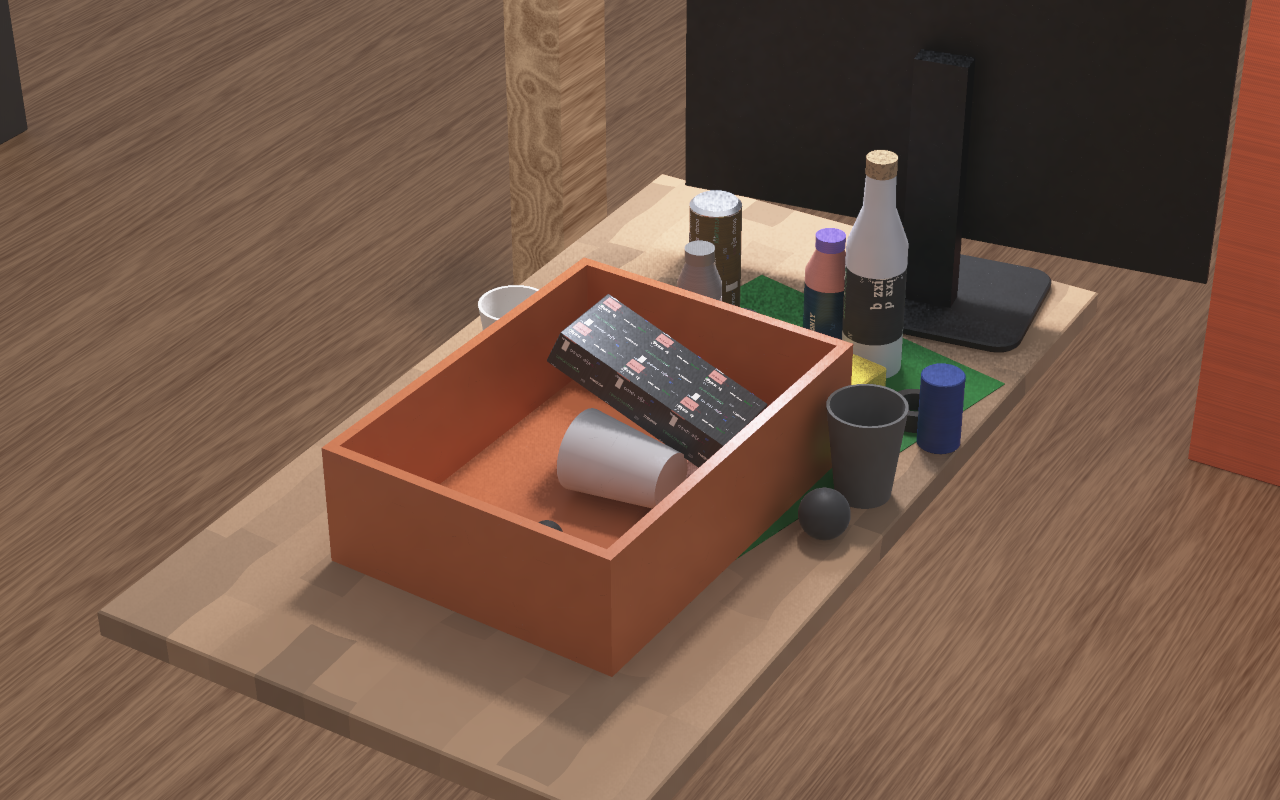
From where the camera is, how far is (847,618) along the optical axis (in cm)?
356.9

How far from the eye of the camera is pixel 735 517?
2141mm

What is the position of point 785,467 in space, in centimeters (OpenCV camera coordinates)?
(13.1, 6.1, 219.9)

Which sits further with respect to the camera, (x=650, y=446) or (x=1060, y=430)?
(x=1060, y=430)

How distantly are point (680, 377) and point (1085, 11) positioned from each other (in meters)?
0.529

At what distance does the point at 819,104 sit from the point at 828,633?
4.050 feet

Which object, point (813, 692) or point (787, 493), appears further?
point (813, 692)

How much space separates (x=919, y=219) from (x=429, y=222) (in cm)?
223.1

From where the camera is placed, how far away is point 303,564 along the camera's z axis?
216.5 centimetres

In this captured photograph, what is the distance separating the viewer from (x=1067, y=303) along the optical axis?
254.6cm

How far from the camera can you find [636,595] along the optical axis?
202.2 centimetres

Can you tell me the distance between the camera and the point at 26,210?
15.240 ft

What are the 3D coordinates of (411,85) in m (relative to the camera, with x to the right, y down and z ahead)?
(-0.477, -0.657, 5.105)

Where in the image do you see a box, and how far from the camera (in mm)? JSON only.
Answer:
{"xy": [654, 380], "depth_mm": 2211}

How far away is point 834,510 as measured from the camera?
216.5 centimetres

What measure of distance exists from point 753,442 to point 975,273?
54.5cm

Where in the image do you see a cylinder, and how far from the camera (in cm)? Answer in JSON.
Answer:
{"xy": [940, 408], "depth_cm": 227.8}

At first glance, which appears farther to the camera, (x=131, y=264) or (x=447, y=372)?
(x=131, y=264)

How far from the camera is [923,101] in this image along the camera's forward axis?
240.9 centimetres
